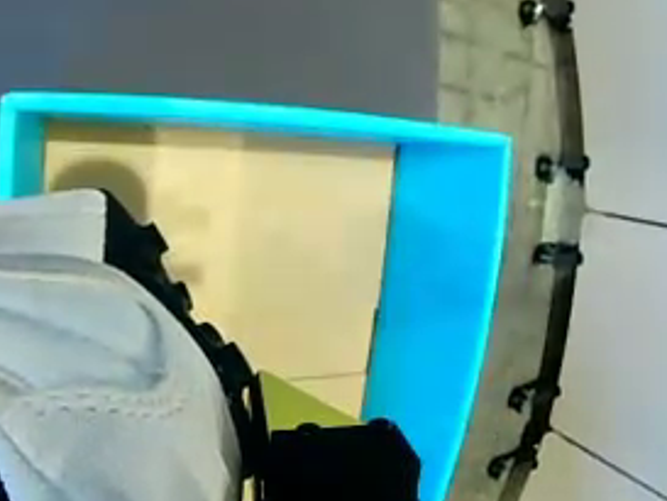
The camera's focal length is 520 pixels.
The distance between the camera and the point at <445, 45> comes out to one hundred thirty-six centimetres.
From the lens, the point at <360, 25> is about forty-one centimetres away.
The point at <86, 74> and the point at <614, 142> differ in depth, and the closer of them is the point at <86, 74>.
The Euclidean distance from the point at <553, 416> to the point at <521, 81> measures one hundred twenty-one centimetres.
